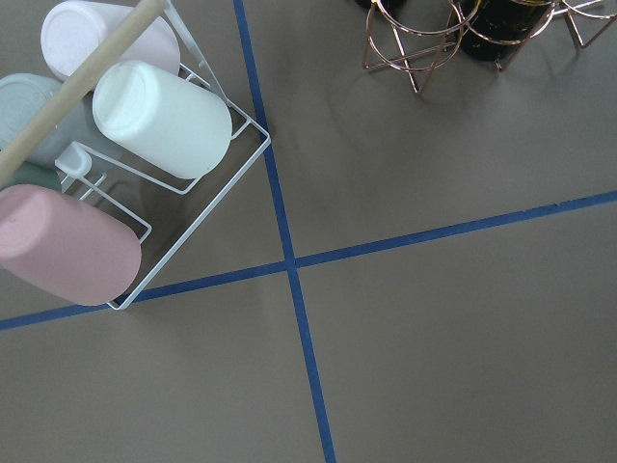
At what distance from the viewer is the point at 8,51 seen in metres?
0.479

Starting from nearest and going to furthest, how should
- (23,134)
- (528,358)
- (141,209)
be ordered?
(23,134) → (528,358) → (141,209)

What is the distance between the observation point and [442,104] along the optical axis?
17.77 inches

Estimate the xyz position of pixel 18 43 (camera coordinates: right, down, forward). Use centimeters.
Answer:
(-31.2, -20.5, 47.9)

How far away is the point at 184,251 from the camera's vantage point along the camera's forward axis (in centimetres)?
44.5

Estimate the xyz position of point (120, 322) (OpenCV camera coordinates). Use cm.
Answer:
(-18.5, 8.6, 43.8)

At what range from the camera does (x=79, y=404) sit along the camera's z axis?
0.430 meters

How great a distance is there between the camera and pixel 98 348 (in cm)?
43.6

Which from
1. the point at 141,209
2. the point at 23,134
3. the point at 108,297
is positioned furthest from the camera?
the point at 141,209

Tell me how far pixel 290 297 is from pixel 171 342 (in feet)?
0.405

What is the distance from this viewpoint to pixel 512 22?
1.246 ft

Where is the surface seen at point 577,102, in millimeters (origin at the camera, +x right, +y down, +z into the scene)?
(268, -131, 446)

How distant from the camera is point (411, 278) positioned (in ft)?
1.417

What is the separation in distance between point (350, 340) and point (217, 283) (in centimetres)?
14.0

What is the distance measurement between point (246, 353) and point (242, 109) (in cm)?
24.4

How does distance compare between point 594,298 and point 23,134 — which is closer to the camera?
point 23,134

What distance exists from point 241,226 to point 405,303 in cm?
17.6

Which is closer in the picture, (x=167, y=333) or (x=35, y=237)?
(x=35, y=237)

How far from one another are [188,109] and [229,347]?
22.7 centimetres

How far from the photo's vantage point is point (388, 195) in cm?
44.2

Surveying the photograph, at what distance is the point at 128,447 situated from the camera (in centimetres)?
42.4

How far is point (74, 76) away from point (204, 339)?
0.254 m

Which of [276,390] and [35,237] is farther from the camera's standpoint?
[276,390]
